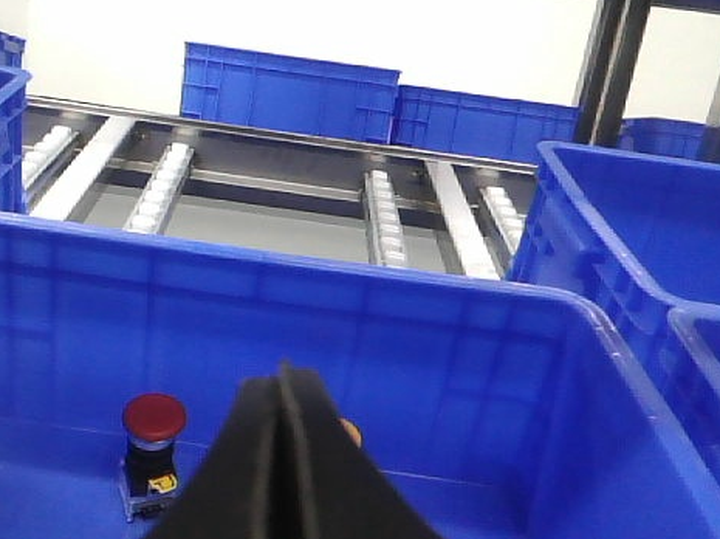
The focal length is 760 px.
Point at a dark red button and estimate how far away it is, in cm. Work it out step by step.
Position in the image: (154, 417)
Edges: (123, 417), (185, 417)
Size in pixels = 185 - 123 = 62 px
Physical size ≈ 3.7 cm
Depth = focal length · physical size / size in pixels = 760 · 3.7 / 62 = 45.4 cm
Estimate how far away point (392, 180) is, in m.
1.160
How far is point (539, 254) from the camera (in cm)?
74.9
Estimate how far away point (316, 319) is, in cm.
49.8
